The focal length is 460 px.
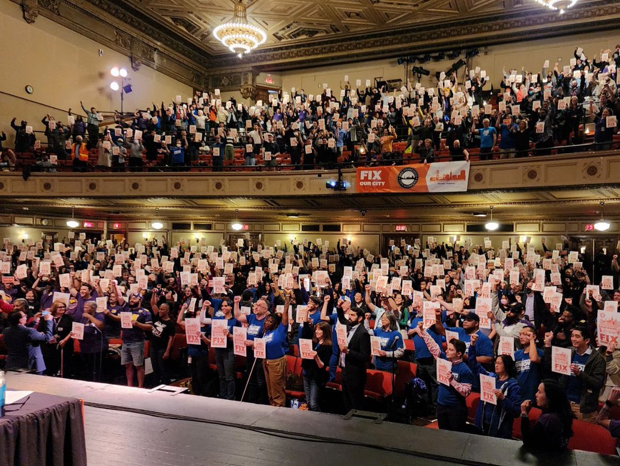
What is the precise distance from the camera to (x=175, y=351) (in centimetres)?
767

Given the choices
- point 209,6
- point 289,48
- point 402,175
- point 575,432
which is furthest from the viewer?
point 289,48

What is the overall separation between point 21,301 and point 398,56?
19840 mm

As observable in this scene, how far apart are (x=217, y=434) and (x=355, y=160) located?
31.5ft

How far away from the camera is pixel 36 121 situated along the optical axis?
18.1 meters

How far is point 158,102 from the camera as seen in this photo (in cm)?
2308

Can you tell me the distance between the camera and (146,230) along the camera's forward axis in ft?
72.6

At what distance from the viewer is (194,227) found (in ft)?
70.4

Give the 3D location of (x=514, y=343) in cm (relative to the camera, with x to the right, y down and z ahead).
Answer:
(251, 136, 567)

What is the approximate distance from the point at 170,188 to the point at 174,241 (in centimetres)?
775

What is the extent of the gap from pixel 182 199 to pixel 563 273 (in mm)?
11131

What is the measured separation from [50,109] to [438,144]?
15.3 metres

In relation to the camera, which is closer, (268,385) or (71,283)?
(268,385)

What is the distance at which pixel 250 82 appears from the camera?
80.9 feet

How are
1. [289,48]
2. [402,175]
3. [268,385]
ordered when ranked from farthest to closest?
[289,48]
[402,175]
[268,385]

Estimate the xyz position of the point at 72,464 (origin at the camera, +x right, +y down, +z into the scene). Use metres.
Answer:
(-1.57, 1.53, 3.05)

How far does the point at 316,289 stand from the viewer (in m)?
9.76

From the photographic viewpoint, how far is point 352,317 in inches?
233

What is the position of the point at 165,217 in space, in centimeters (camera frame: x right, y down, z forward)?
(-661, -70, 2128)

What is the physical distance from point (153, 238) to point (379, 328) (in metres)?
17.3

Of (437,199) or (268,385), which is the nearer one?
(268,385)

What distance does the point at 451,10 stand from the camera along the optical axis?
63.4 ft

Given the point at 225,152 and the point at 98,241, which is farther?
the point at 98,241
